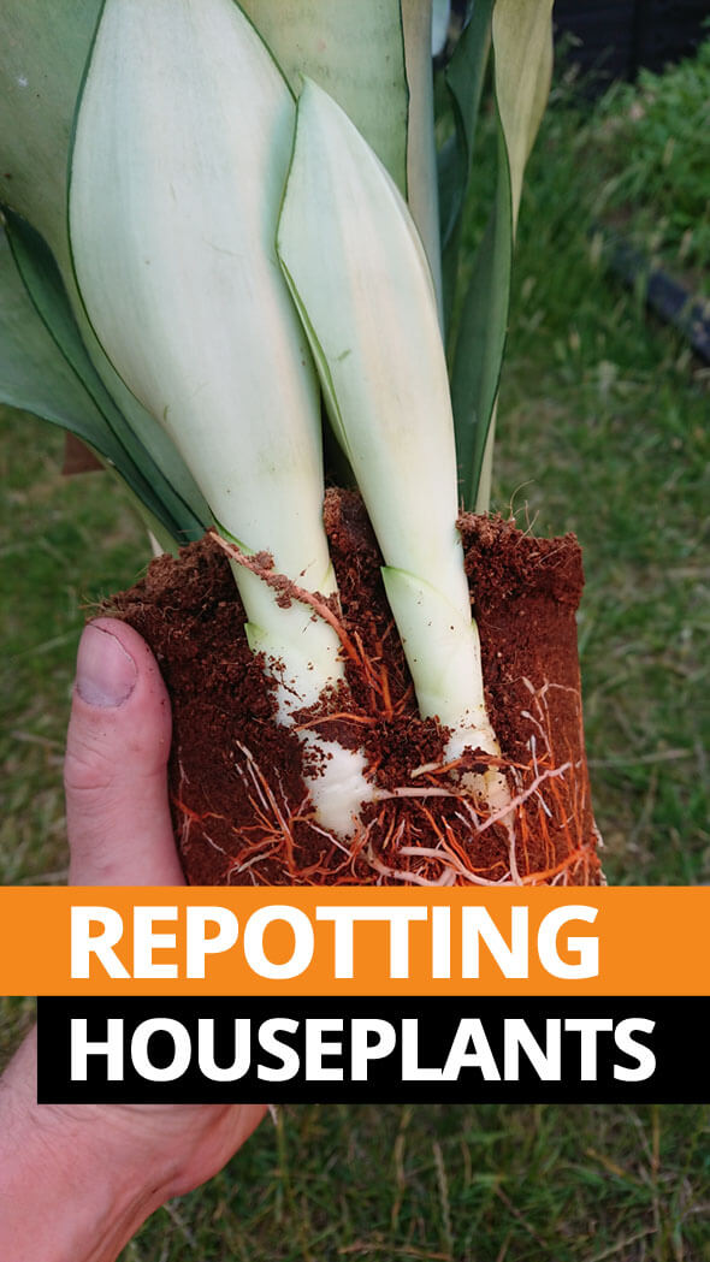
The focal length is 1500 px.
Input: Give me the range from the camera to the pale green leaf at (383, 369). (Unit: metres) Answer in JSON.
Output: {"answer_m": 0.34}
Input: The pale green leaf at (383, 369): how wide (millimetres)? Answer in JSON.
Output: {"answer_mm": 28}
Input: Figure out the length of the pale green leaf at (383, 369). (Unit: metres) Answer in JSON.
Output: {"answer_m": 0.14}
